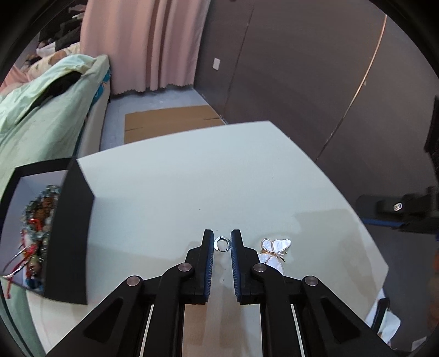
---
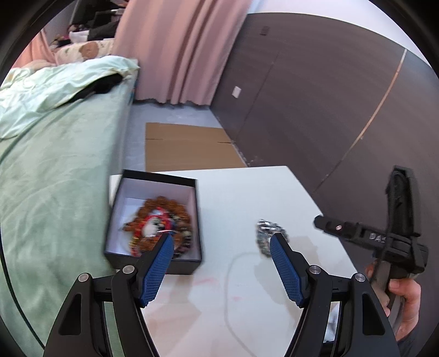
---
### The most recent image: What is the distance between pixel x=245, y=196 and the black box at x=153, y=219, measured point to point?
18.7 cm

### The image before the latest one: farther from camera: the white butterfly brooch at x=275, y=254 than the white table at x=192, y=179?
nope

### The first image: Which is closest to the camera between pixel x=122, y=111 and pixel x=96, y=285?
pixel x=96, y=285

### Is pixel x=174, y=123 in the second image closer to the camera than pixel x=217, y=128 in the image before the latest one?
nope

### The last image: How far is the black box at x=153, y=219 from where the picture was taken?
19.0 cm

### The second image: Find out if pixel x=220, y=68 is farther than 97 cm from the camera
yep

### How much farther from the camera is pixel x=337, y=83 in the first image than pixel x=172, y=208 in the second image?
16.2 cm

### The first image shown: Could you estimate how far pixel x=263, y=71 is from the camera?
67.1 cm

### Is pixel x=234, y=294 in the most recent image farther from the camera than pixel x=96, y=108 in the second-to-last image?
nope

